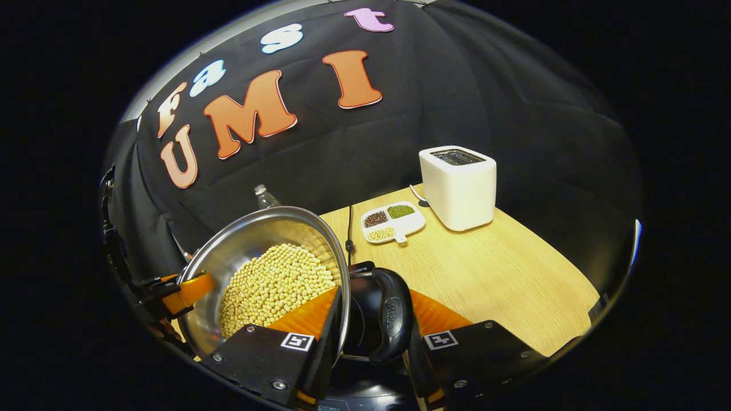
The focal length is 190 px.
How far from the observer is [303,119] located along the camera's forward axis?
21.39 inches

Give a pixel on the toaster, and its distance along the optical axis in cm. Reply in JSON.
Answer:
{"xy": [458, 185], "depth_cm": 30.2}

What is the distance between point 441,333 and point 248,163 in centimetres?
78.6

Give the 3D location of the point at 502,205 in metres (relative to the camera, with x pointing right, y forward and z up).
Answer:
(0.654, 0.703, 0.023)

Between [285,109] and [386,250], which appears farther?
[285,109]

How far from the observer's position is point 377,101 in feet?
1.76

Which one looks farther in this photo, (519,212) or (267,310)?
(519,212)

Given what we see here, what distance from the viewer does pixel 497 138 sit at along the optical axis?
0.58 meters

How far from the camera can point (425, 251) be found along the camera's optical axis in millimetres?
352

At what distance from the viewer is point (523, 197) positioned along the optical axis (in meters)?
0.60

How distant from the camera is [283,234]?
0.777 ft

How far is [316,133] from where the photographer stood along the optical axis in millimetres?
580

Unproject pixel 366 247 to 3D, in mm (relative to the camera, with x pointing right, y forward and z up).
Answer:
(-3, 428, -103)

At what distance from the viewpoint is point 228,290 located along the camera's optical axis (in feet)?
0.61

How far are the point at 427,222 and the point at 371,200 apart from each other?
27.4 centimetres

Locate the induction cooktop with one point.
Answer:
(360, 388)

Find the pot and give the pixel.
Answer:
(268, 274)

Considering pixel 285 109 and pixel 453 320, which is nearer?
pixel 453 320

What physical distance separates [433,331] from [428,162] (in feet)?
1.27

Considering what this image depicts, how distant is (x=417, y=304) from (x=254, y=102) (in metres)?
0.78
